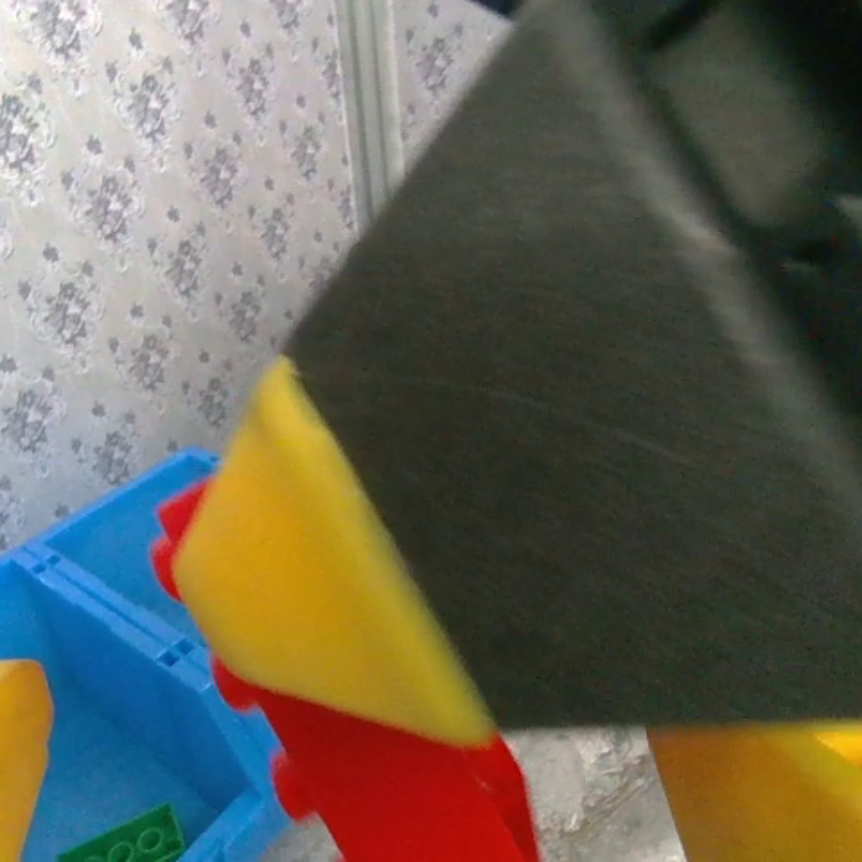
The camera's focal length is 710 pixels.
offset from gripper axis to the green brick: 10.2 centimetres to the left, then 28.8 centimetres down
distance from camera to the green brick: 37.8 centimetres
